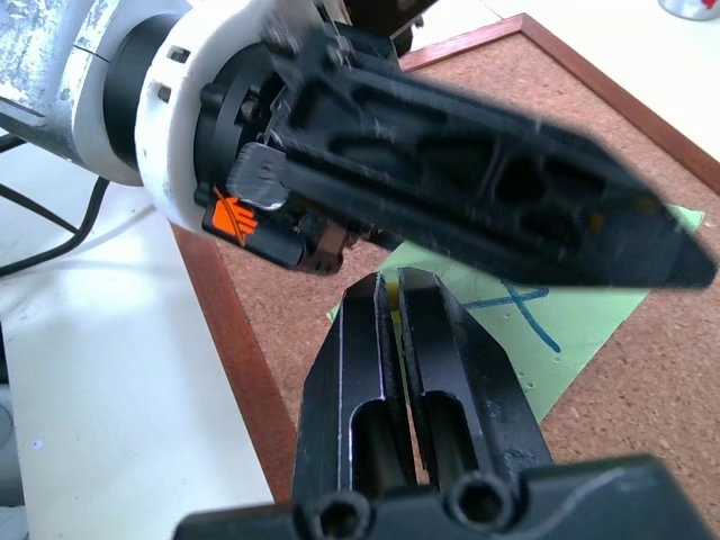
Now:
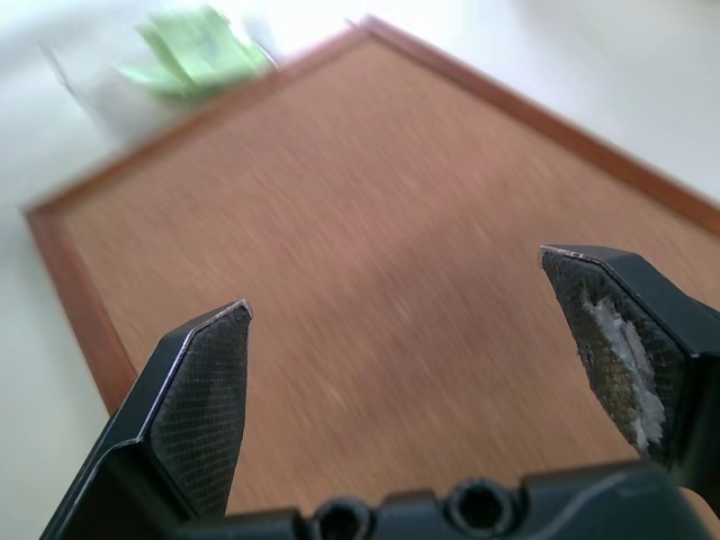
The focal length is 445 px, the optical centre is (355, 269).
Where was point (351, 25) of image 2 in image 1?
[502, 21]
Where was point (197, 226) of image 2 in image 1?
hidden
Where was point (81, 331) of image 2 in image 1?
[200, 295]
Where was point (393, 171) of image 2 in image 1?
hidden
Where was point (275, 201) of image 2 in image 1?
hidden
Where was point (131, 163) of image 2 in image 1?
hidden
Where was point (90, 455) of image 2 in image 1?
on the gripper
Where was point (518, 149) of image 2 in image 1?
[682, 196]
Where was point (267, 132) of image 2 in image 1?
hidden
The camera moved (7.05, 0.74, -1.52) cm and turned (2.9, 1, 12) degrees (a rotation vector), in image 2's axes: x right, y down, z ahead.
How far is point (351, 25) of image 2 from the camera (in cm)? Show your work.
In image 1: (502, 21)
Lens distortion: small
With the camera's turn undone = (502, 21) rotated by (-2.9, -1, -12) degrees = (439, 27)
Disparity in x = 439 − 351 = 88 px
Pixels from centre = 439 − 355 = 84 px
Depth = (focal length × move right − pixels from centre × move ahead) / disparity = (445 × 7.05 − 84 × (-1.52)) / 88 = (3137.25 − (-127.68)) / 88 = 3264.93 / 88 = 37.1 cm
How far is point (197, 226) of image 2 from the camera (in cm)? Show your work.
In image 1: hidden, so can't triangulate
Depth by eye ≈ 26.3 cm
